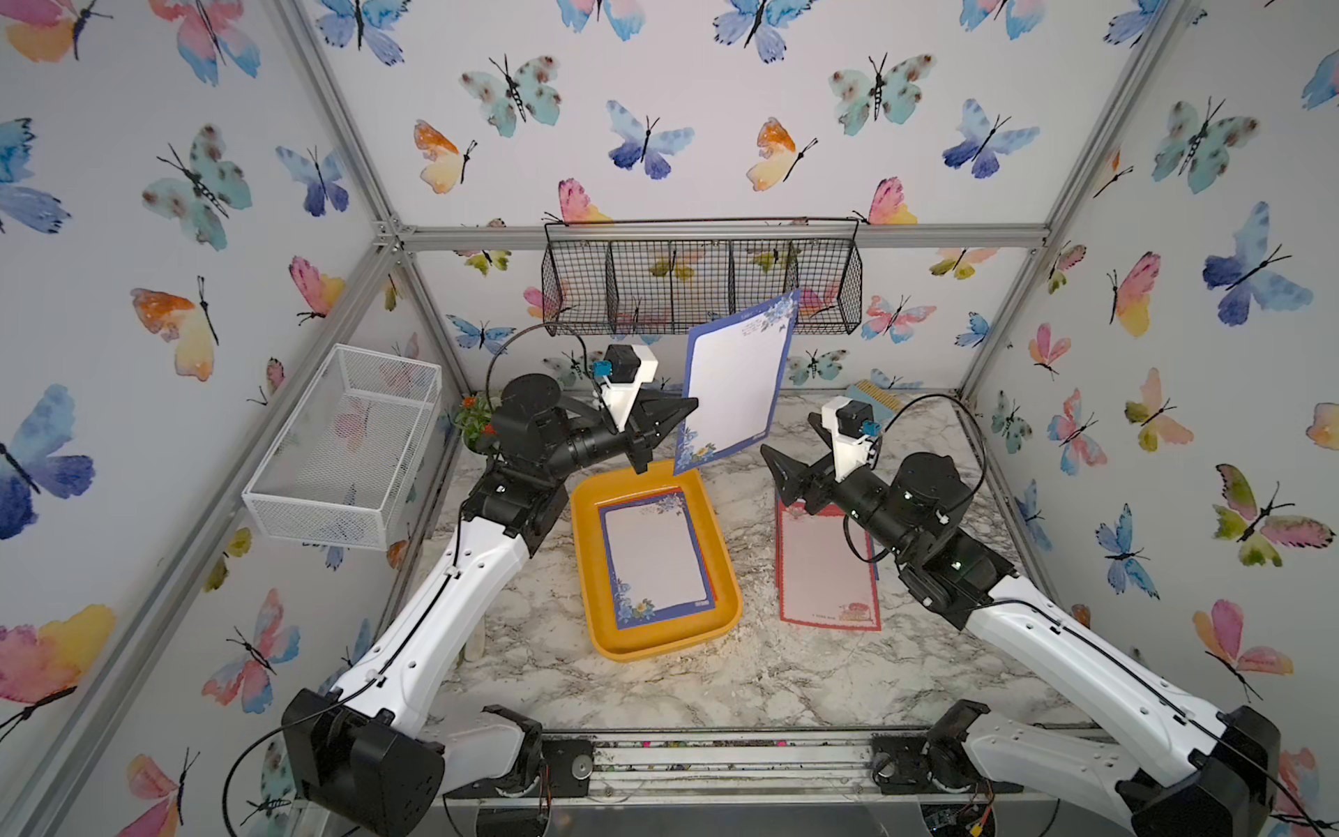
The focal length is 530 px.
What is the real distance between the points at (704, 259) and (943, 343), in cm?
59.1
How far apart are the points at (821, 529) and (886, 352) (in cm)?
45.7
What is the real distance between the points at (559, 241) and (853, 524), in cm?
75.2
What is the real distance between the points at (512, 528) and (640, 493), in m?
0.550
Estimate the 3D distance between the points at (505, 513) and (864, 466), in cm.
41.1
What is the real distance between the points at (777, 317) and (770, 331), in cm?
2.0
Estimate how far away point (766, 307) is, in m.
0.607
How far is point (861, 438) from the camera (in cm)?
55.9
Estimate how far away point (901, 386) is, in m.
1.269
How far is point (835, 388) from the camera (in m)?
1.274
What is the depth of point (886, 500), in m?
0.559
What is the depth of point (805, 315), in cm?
112.9
